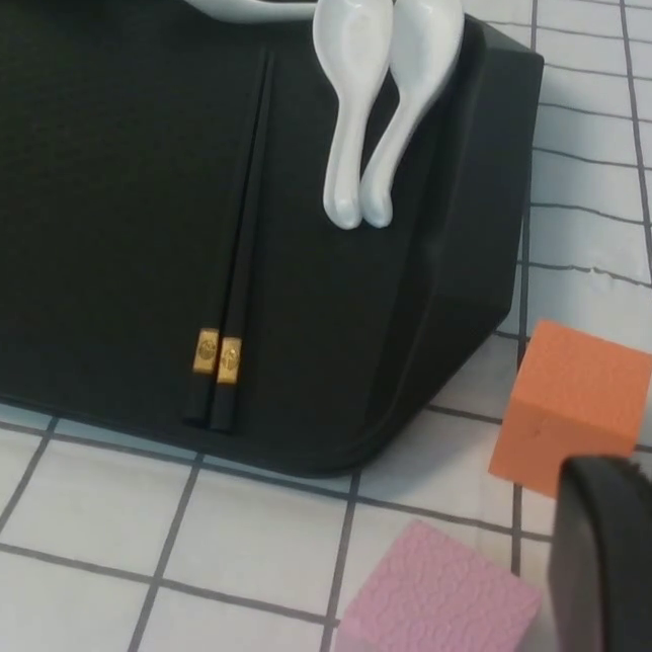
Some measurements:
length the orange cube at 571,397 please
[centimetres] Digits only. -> 4.9
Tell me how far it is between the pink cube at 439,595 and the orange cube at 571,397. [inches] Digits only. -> 2.8
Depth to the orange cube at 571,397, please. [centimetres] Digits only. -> 24.8
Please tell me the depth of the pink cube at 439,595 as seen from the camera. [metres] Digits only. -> 0.211
